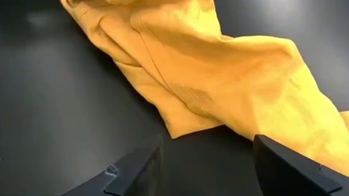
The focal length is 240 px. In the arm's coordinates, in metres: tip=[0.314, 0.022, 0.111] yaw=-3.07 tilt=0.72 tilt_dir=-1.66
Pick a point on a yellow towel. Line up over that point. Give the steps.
Yellow towel: pixel (214, 71)
Where the gripper would land: (184, 173)
Gap right in the image ≈ 0.022 m
Gap up in the image ≈ 0.088 m
Image right, in the arm's axes = (cos(yaw), sin(yaw)) = (cos(-3.07), sin(-3.07)) = (-0.997, -0.072)
Image up, in the arm's axes = (-sin(yaw), cos(yaw)) = (0.072, -0.997)
Move = gap right × image right + gap up × image up = 0.022 × (-0.997, -0.072) + 0.088 × (0.072, -0.997) = (-0.016, -0.089) m
New position = tip + move = (0.314, 0.022) + (-0.016, -0.089) = (0.298, -0.067) m
Distance to move = √((-0.016)² + (-0.089)²) = 0.090 m
Lined up before moving (within 0.02 m)? 0.090 ≥ 0.02, so no
